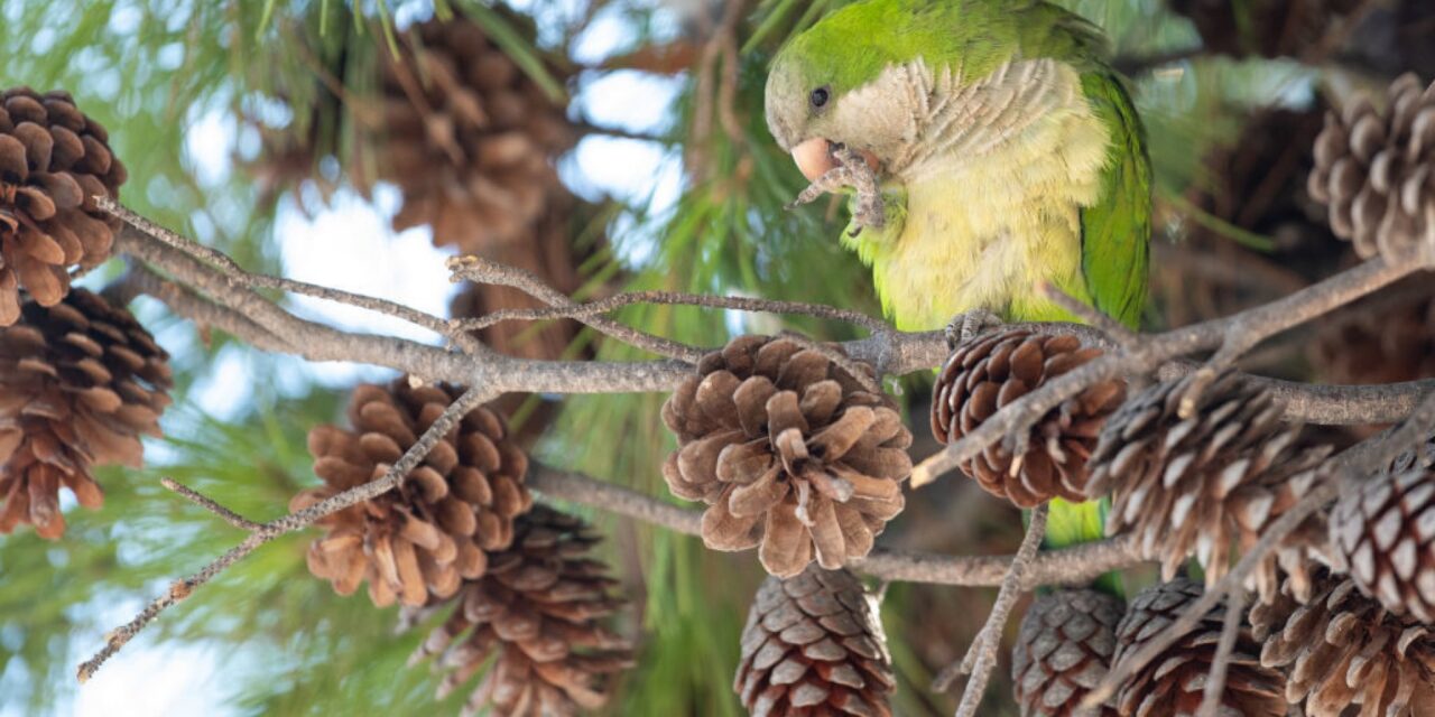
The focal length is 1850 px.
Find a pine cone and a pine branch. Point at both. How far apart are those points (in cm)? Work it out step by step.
Pine cone: at (787, 454), depth ≈ 48.2 cm
Pine branch: at (880, 558), depth ≈ 56.8 cm
Gap in the image plane ≈ 4.9 cm
Depth gap = 56.8 - 48.2 = 8.6 cm
Distance = √(gap in the image plane² + depth gap²) = √(4.9² + 8.6²) = 9.9 cm
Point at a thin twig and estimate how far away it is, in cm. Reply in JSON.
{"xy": [676, 300], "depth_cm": 50.6}
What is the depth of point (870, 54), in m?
0.699
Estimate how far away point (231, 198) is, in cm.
83.0
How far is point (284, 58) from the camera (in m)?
0.707
